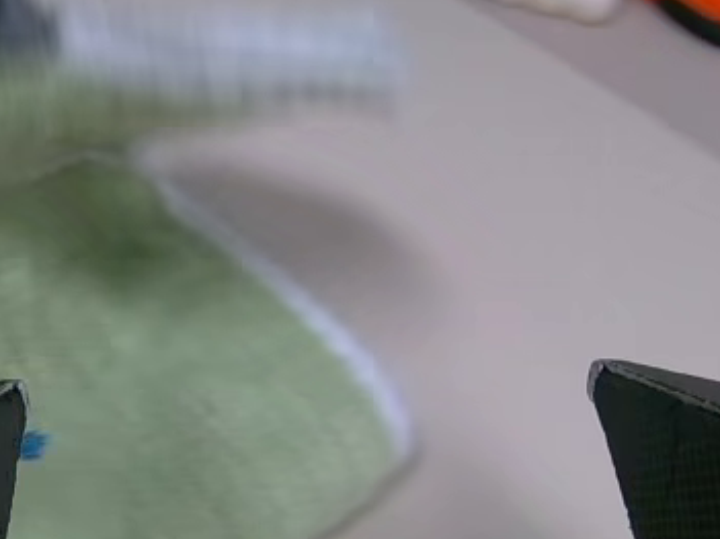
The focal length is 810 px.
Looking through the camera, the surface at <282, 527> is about 20.8 cm away.
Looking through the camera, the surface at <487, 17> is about 54.1 cm away.
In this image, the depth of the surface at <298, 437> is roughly 23.2 cm.
